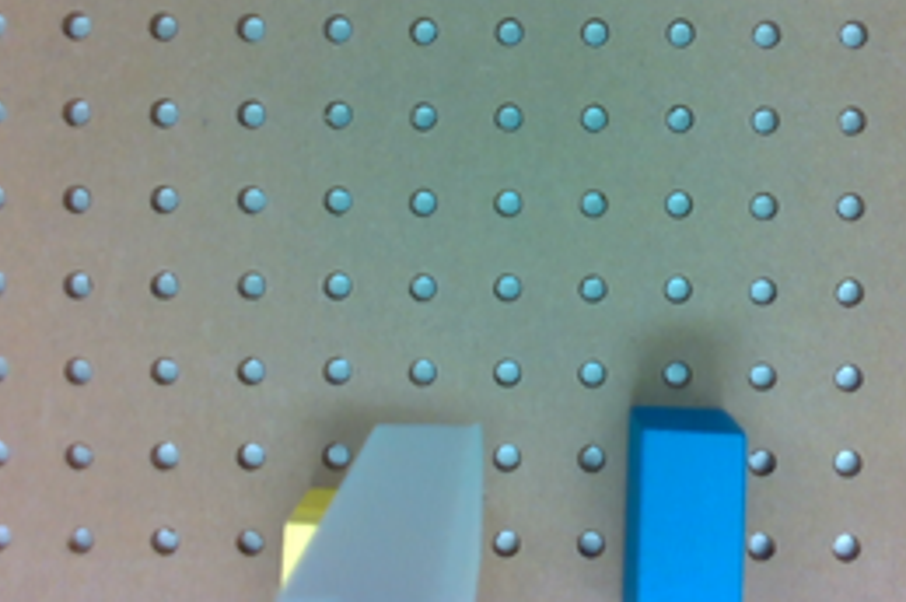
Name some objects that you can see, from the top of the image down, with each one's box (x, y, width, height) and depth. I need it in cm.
blue block: [623, 406, 122, 196], 28.3 cm
yellow block: [280, 490, 56, 94], 28.5 cm

